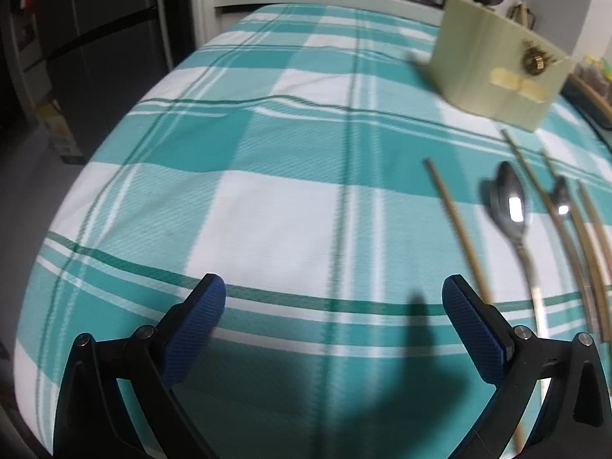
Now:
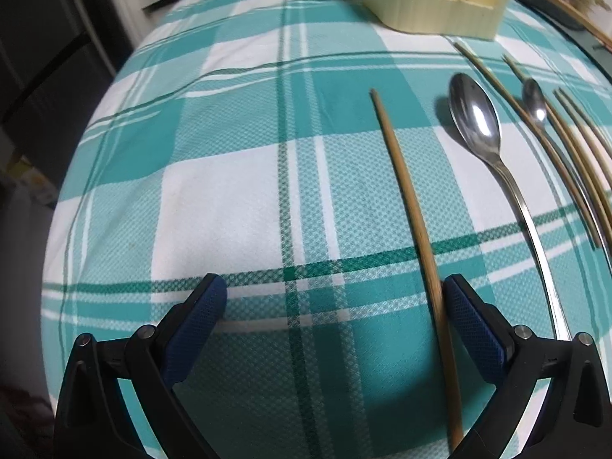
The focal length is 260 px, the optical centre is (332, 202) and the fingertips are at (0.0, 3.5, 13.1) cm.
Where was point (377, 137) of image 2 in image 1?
[428, 203]
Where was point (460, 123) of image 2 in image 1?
[496, 206]
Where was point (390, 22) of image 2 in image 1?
[450, 97]
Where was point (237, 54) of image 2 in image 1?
[308, 86]
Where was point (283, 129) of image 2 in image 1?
[347, 173]
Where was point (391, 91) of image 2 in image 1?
[444, 164]
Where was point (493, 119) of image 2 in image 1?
[523, 208]
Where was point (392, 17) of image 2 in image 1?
[453, 92]
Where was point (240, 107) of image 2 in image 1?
[308, 139]
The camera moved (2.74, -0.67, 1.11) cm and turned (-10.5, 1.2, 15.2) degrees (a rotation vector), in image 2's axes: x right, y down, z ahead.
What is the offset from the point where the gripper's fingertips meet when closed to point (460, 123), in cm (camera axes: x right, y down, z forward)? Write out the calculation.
Match in image 1: (496, 206)
Lens distortion: too large to triangulate
Depth by eye ≈ 14.4 cm
Right of the camera ≈ 8.1 cm
Down from the camera ≈ -5.0 cm
From the fingertips = (right, down, depth) − fingertips = (8.1, -5.0, 14.4) − (0.0, 3.5, 13.1) = (8.1, -8.5, 1.3) cm
If I closed now, would that point be between the fingertips? no
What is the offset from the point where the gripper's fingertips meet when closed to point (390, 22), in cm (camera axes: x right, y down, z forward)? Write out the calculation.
Match in image 1: (450, 97)
Lens distortion: too large to triangulate
Depth by eye ≈ 22.3 cm
Right of the camera ≈ 6.1 cm
Down from the camera ≈ -19.2 cm
From the fingertips = (right, down, depth) − fingertips = (6.1, -19.2, 22.3) − (0.0, 3.5, 13.1) = (6.1, -22.7, 9.2) cm
If I closed now, would that point be between the fingertips? no
